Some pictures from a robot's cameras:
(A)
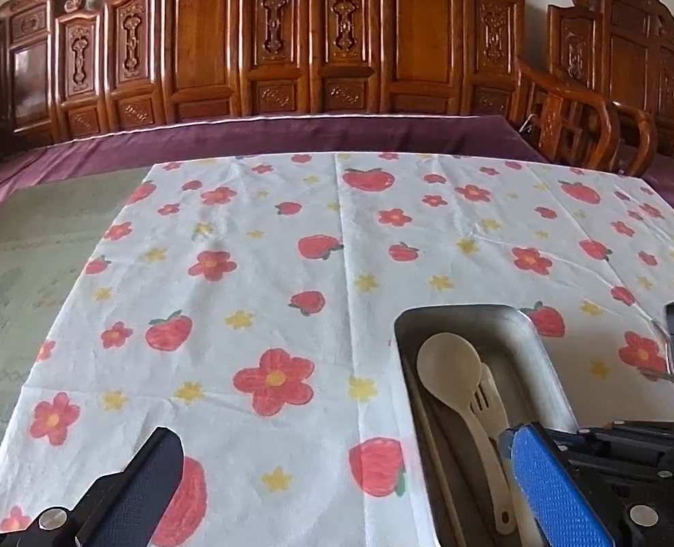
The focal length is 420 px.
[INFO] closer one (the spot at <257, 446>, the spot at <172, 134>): spot at <257, 446>
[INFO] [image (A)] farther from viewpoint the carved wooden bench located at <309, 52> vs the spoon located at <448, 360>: carved wooden bench
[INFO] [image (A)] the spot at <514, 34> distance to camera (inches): 45.5
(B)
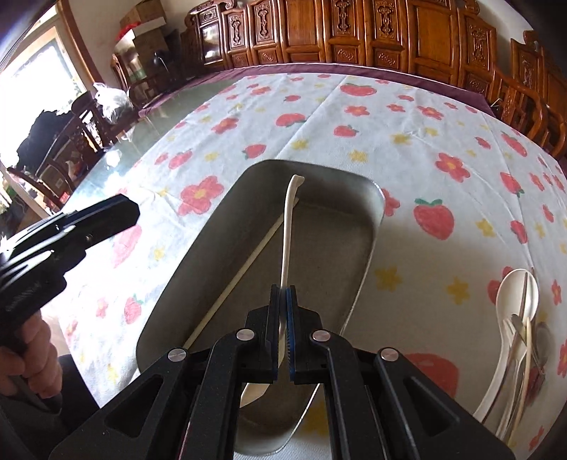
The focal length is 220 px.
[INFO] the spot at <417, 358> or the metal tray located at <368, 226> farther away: metal tray located at <368, 226>
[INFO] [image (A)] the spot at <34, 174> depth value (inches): 40.7
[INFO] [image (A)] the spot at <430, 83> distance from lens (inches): 48.8
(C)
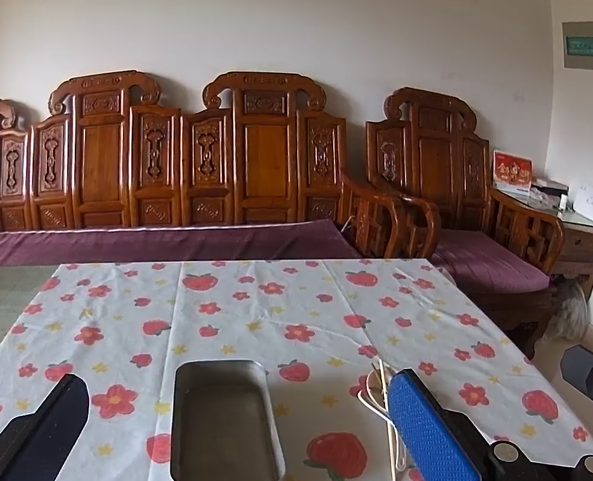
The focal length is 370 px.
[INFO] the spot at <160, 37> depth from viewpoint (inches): 53.4
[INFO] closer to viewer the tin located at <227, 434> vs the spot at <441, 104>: tin located at <227, 434>
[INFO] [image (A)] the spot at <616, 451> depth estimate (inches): 7.4
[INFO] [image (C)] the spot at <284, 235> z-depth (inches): 56.5
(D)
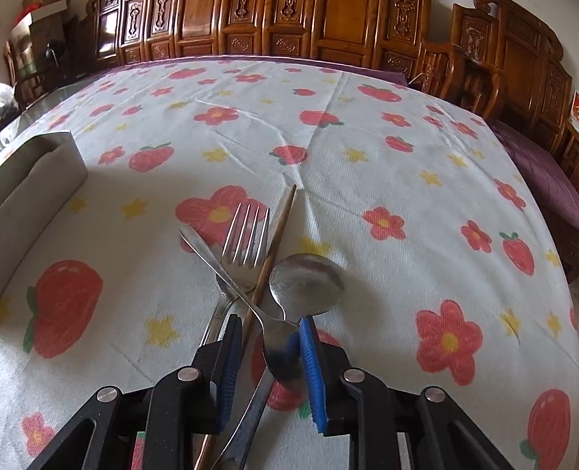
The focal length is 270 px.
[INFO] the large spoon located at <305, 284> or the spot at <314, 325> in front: spot at <314, 325>
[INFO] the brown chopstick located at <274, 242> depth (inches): 7.0
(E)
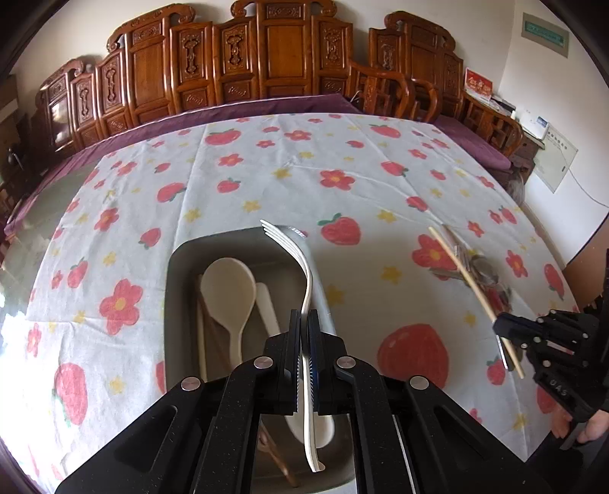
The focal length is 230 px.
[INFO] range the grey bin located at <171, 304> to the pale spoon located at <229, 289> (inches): 2.2
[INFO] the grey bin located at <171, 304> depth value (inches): 6.5
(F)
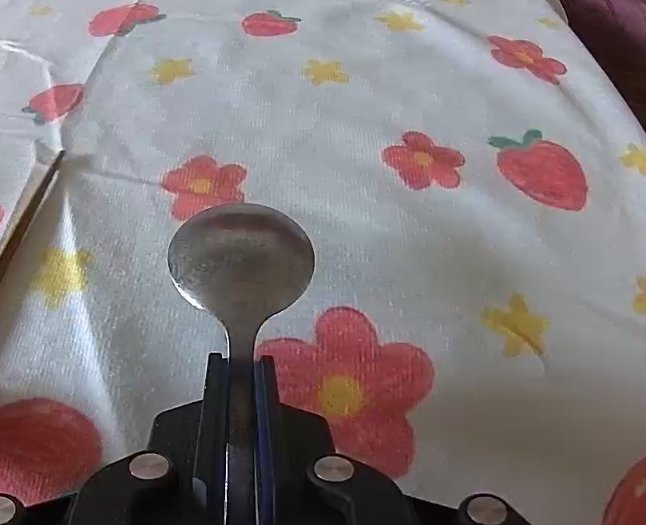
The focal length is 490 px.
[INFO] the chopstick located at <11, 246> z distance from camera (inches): 6.5
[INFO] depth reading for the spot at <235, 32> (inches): 10.5
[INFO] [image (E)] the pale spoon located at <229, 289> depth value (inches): 7.9
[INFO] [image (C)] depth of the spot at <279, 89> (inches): 58.7
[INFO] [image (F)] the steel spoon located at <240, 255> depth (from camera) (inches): 5.5
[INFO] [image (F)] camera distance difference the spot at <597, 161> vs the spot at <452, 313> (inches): 2.2
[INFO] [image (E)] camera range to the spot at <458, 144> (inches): 28.5
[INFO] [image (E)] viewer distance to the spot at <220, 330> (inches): 7.7
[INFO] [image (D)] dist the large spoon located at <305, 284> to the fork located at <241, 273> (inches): 1.6
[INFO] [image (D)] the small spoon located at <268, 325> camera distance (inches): 5.0
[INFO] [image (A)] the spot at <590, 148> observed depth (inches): 35.3
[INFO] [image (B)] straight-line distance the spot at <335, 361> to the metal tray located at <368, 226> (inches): 5.8
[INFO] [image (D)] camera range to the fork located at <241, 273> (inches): 6.3
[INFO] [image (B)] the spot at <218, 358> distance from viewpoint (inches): 2.6
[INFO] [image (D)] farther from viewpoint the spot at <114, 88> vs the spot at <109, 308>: spot at <114, 88>
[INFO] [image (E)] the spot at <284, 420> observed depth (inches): 6.1
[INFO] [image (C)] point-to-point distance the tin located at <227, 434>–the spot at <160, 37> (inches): 61.0
